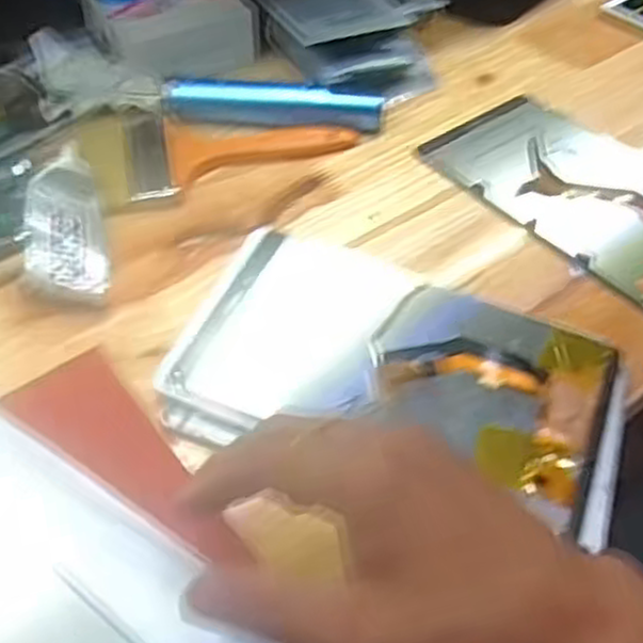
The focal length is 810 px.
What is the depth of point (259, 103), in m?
0.556
